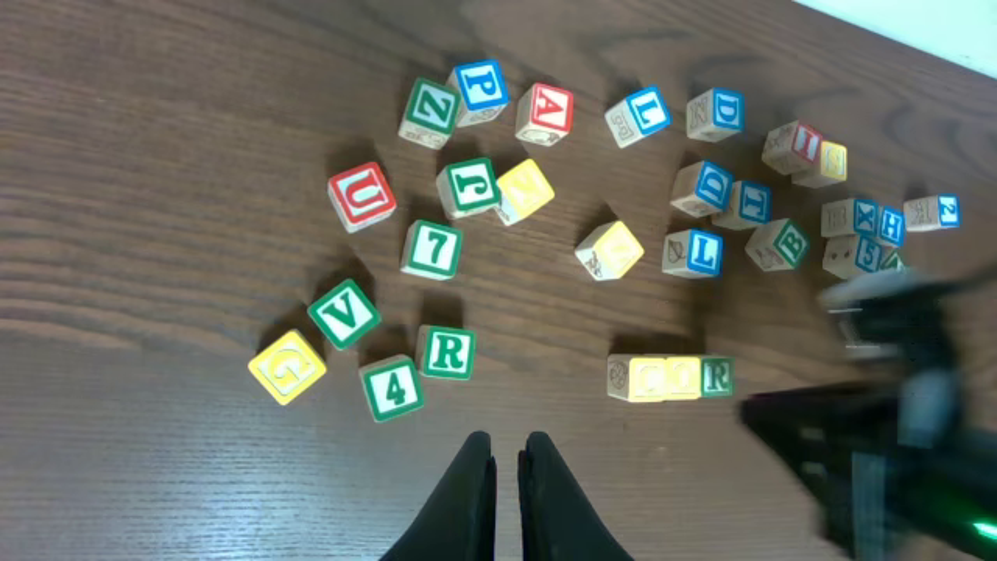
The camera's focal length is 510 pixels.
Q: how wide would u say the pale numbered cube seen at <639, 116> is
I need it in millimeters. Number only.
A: 41
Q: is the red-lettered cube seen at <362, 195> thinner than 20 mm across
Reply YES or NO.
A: NO
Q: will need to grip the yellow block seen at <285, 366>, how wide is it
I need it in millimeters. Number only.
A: 30
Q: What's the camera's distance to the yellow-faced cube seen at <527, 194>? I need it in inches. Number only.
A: 13.0
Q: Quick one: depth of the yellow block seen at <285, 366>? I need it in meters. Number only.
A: 0.275
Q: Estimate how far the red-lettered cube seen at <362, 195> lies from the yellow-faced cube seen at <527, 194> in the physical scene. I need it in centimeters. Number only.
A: 10.4
